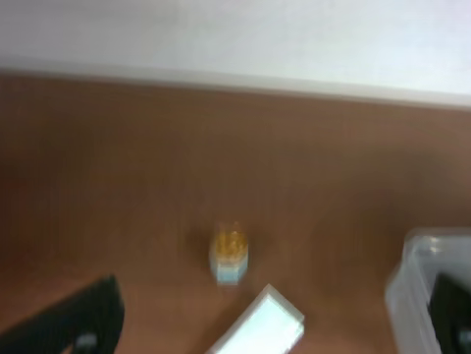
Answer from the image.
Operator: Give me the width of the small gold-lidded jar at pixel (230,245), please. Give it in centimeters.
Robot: about 4.0 cm
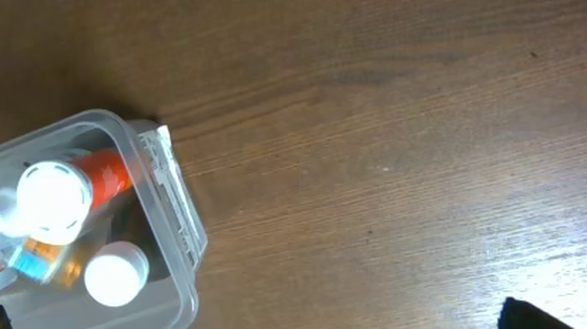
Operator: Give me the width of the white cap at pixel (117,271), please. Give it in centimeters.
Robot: about 3.4 cm
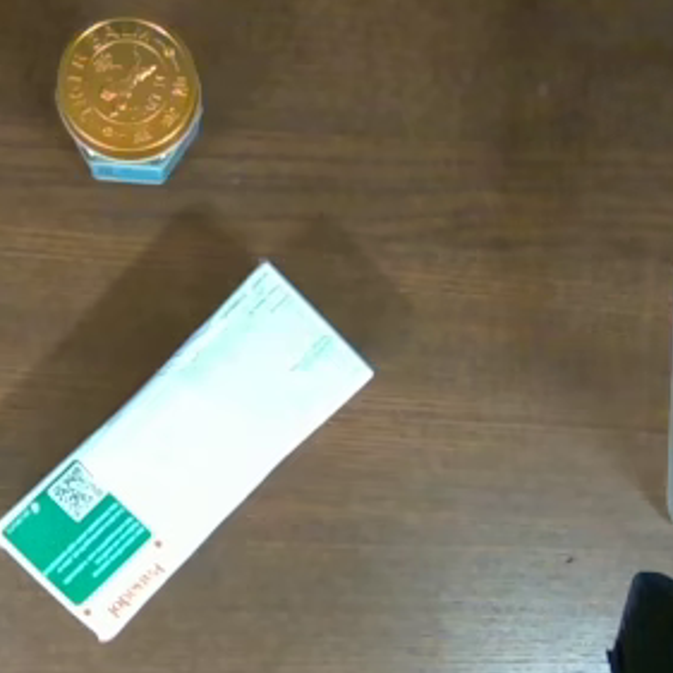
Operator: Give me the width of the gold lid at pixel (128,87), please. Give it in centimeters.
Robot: about 3.9 cm
